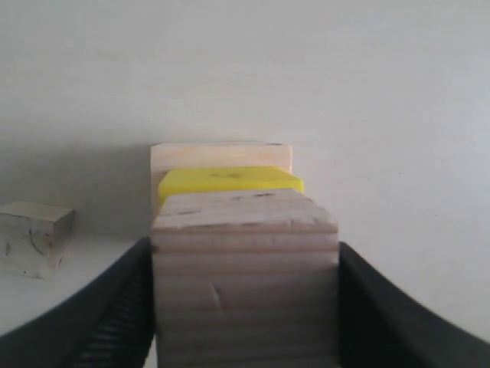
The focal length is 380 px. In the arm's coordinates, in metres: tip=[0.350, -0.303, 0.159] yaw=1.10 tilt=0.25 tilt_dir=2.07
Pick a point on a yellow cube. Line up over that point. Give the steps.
Yellow cube: at (200, 179)
Where the gripper would land: (248, 267)
Error right in the image ≈ -0.013 m
Error up in the image ≈ 0.019 m
Image right, in the arm's axes = (cos(yaw), sin(yaw)) = (cos(1.10), sin(1.10)) = (0.454, 0.891)
Image up, in the arm's axes = (-sin(yaw), cos(yaw)) = (-0.891, 0.454)
Move = error right * image right + error up * image up = -0.013 * (0.454, 0.891) + 0.019 * (-0.891, 0.454) = (-0.023, -0.003) m
Target = tip + move = (0.350, -0.303) + (-0.023, -0.003) = (0.327, -0.306) m
Distance to move = sqrt((-0.023)^2 + (-0.003)^2) = 0.023 m
Lined up already (within 0.02 m)? 0.023 >= 0.02, so no
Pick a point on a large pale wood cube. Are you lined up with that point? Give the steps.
Large pale wood cube: at (34, 230)
Where the gripper would land: (248, 267)
Error right in the image ≈ -0.116 m
Error up in the image ≈ -0.028 m (measured in the arm's xy plane; from this camera angle, the point appears above the landing spot)
Image right, in the arm's axes = (cos(yaw), sin(yaw)) = (cos(1.10), sin(1.10)) = (0.454, 0.891)
Image up, in the arm's axes = (-sin(yaw), cos(yaw)) = (-0.891, 0.454)
Move = error right * image right + error up * image up = -0.116 * (0.454, 0.891) + (-0.028) * (-0.891, 0.454) = (-0.028, -0.116) m
Target = tip + move = (0.350, -0.303) + (-0.028, -0.116) = (0.322, -0.419) m
Distance to move = sqrt((-0.028)^2 + (-0.116)^2) = 0.119 m
Lined up (within 0.02 m)? 0.119 >= 0.02, so no
